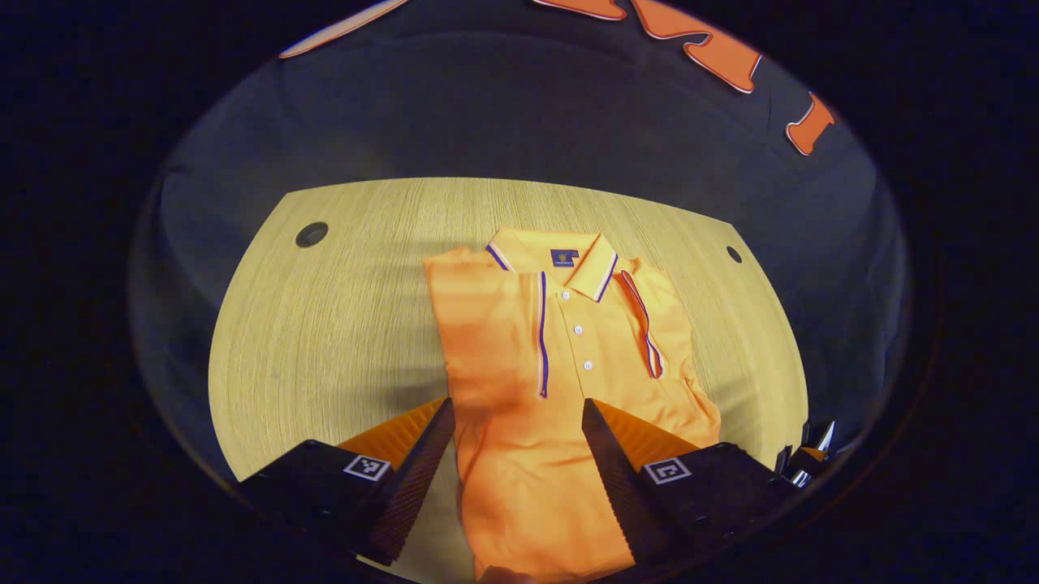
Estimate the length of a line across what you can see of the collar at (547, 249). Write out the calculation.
Physical span ≈ 16.4 cm
Opposite edges: (497, 232), (613, 273)
Apparent span = √((613 − 497)² + (273 − 232)²) = 123 px
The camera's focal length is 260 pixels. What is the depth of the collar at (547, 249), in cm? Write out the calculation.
Depth = focal length × physical span / apparent span = 260 × 16.4 / 123 = 34.7 cm
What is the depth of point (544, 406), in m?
0.226
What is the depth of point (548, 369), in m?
0.246
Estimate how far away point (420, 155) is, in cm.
34.1
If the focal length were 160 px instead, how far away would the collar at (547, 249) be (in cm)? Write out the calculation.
Depth = focal length × physical span / apparent span = 160 × 16.4 / 123 = 21.3 cm
